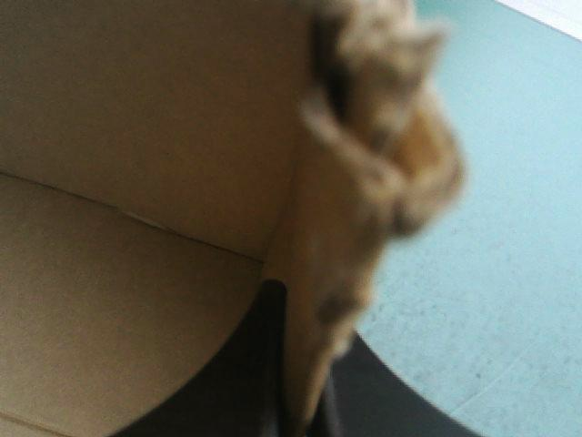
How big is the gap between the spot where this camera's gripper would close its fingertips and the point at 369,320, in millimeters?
102

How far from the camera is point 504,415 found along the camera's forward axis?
200 mm

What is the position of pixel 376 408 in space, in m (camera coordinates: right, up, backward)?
(0.013, -0.031, -0.067)

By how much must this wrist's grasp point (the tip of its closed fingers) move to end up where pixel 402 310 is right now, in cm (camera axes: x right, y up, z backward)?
(5.3, -2.3, -9.6)

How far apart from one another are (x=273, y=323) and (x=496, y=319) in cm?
16.9

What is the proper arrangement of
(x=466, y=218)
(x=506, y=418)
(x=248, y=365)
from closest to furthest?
1. (x=248, y=365)
2. (x=506, y=418)
3. (x=466, y=218)

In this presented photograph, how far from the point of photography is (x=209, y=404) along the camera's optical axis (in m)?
0.07

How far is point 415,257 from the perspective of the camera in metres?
0.23

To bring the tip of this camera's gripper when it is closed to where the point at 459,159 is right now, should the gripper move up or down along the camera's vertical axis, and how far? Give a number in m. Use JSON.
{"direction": "up", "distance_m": 0.055}

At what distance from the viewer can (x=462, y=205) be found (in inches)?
10.09

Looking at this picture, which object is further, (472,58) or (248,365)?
(472,58)

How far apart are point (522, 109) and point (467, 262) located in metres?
0.13

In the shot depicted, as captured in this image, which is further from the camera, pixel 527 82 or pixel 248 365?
pixel 527 82

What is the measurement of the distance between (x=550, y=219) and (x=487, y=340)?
0.09m

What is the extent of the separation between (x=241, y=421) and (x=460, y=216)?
0.711 ft

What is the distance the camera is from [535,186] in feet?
0.89

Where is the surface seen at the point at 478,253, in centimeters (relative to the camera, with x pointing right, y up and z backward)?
(10.1, -3.0, -24.1)

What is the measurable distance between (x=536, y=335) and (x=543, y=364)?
14 millimetres

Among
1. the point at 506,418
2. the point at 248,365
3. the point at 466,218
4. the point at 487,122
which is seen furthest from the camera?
the point at 487,122

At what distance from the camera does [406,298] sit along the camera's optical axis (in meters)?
0.22

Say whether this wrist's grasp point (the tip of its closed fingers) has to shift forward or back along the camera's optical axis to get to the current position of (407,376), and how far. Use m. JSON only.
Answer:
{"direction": "forward", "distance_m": 0.081}

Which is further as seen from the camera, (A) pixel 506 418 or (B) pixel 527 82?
(B) pixel 527 82

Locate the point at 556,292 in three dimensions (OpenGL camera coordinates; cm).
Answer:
(13.9, -4.9, -23.5)

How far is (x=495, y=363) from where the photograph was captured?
21.1 centimetres

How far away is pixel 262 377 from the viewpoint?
7.6 cm

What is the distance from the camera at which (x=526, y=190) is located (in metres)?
0.27

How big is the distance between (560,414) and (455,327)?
5.7cm
